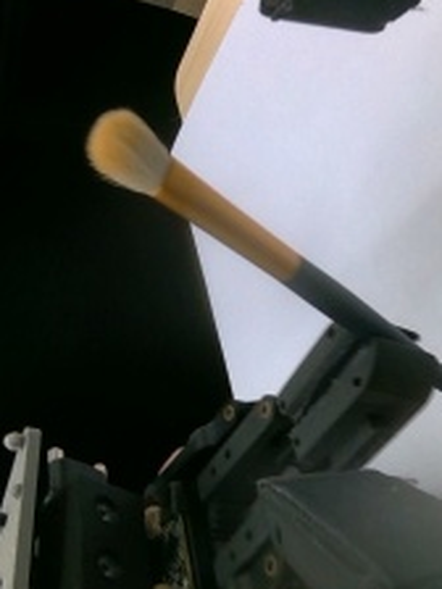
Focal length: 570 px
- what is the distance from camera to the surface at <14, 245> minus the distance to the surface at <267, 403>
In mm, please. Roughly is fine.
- 854 mm.
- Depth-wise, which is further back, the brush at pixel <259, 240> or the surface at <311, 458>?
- The surface at <311, 458>.
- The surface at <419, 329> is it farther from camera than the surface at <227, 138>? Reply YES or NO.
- NO.
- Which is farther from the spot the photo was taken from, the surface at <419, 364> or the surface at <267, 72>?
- The surface at <267, 72>.
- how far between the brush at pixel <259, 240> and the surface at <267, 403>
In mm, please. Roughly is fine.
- 76 mm.
